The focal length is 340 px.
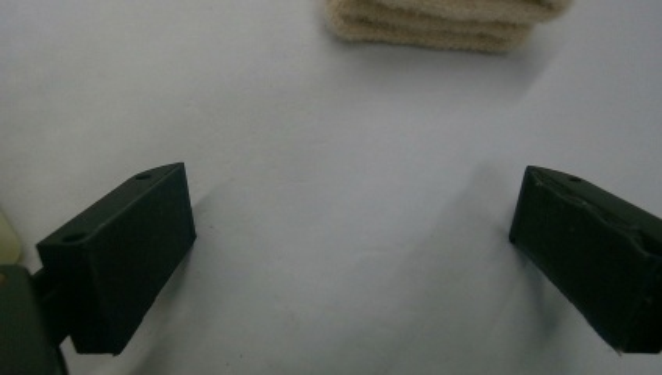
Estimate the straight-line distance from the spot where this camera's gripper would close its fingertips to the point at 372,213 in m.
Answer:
0.013

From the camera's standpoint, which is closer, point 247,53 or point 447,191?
point 447,191

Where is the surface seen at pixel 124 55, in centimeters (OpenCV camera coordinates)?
(-7.6, -4.8, 12.3)

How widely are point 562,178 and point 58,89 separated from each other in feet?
0.510

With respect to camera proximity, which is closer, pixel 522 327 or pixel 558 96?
pixel 522 327

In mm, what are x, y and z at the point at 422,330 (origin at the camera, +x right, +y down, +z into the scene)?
(24, 37, 88)

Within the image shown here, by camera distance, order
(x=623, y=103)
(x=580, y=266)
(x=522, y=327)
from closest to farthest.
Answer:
(x=580, y=266), (x=522, y=327), (x=623, y=103)

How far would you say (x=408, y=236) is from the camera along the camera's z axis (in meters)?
0.098

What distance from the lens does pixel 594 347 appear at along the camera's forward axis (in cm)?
8.7

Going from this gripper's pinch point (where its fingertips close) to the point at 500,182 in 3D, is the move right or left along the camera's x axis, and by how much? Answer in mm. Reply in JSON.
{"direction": "right", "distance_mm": 43}

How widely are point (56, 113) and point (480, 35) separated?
0.149m

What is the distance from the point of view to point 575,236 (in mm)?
67

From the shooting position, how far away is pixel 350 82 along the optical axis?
0.121 metres

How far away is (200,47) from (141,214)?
3.23 inches

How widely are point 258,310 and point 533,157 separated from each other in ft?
0.320

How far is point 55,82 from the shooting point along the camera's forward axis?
11.7 cm

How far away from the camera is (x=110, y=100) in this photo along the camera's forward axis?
115 millimetres

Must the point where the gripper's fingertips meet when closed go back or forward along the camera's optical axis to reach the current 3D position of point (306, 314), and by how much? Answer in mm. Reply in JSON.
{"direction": "back", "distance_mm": 23}

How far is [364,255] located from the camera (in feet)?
0.313

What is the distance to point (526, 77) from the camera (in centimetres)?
12.4

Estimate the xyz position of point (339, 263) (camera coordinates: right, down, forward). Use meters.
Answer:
(0.002, 0.021, 0.094)

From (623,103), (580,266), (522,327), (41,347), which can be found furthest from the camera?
(623,103)

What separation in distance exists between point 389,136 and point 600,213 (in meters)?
0.062

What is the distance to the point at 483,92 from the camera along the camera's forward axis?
12.0 cm

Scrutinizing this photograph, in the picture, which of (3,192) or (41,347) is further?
(3,192)

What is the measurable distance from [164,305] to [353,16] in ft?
0.355

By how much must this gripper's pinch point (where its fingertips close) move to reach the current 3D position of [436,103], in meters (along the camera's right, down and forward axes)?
(0.027, -0.031, 0.006)
